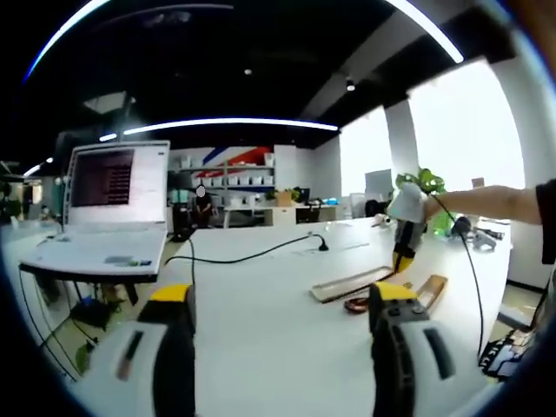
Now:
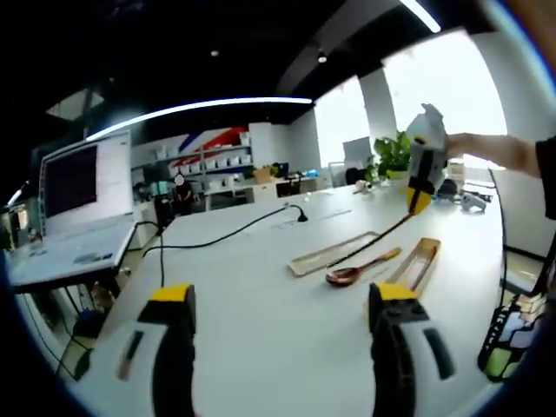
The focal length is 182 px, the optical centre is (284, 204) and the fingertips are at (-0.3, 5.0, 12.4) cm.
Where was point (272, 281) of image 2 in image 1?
[291, 305]
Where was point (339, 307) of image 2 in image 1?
[351, 332]
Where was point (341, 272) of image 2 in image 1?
[357, 301]
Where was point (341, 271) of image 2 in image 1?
[357, 301]
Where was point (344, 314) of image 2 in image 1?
[355, 338]
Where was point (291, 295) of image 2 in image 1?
[307, 319]
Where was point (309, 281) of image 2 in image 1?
[327, 306]
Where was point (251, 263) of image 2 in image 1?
[275, 285]
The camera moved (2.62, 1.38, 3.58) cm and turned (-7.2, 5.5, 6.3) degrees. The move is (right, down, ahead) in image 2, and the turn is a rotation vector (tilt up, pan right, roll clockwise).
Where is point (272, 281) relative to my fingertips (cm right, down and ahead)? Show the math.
Same point in image 1: (291, 305)
Lens distortion: too large to triangulate
Estimated depth ≈ 28.6 cm
Right of the camera ≈ -2.0 cm
Down from the camera ≈ 13.0 cm
Offset = (right, down, depth) − fingertips = (-2.0, 13.0, 28.6) − (-0.3, 5.0, 12.4) = (-1.7, 8.0, 16.2) cm
Between the fingers? no
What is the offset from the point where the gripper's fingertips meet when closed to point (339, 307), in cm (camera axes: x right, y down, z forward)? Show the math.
Same point in image 1: (351, 332)
Lens distortion: too large to triangulate
Estimated depth ≈ 20.3 cm
Right of the camera ≈ 7.2 cm
Down from the camera ≈ 13.4 cm
Offset = (right, down, depth) − fingertips = (7.2, 13.4, 20.3) − (-0.3, 5.0, 12.4) = (7.5, 8.4, 7.9) cm
Between the fingers? no
